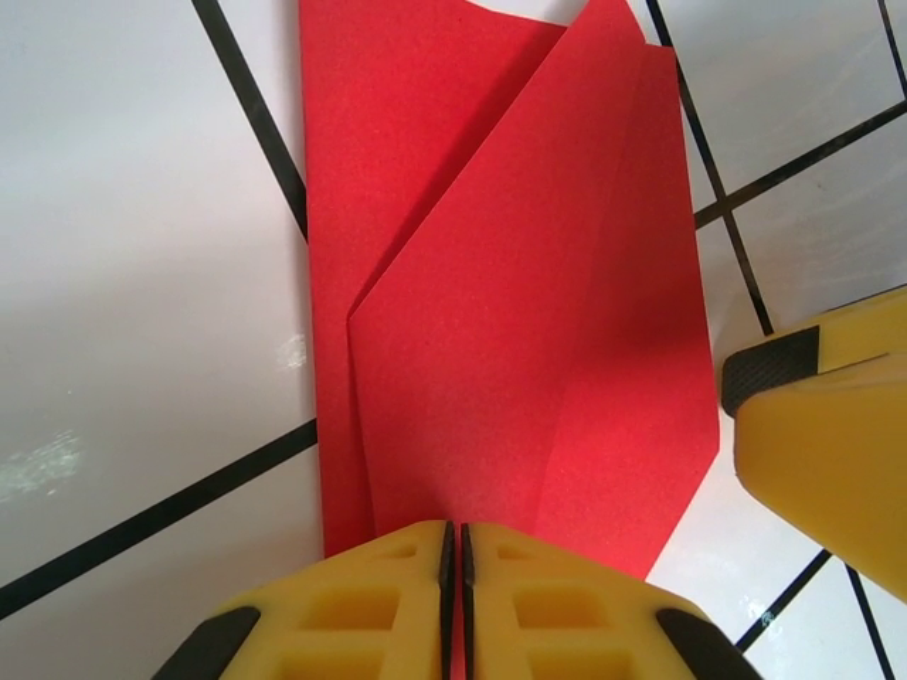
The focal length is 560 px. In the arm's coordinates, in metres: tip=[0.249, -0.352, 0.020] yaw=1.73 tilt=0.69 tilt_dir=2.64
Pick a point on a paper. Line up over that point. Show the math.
Paper: at (515, 364)
Going straight down, the gripper lands at: (431, 531)
Gap right in the image ~ 0.015 m
Gap up in the image ~ 0.031 m
Image right, in the arm's axes = (cos(yaw), sin(yaw)) = (cos(1.73), sin(1.73)) = (-0.159, 0.987)
Image up, in the arm's axes = (-sin(yaw), cos(yaw)) = (-0.987, -0.159)
Move = gap right * image right + gap up * image up = 0.015 * (-0.159, 0.987) + 0.031 * (-0.987, -0.159) = (-0.033, 0.010) m
Goal = tip + move = (0.249, -0.352) + (-0.033, 0.010) = (0.216, -0.342) m
Distance to move = sqrt((-0.033)**2 + 0.010**2) = 0.034 m
Lined up before moving (within 0.02 m)? 0.034 >= 0.02, so no
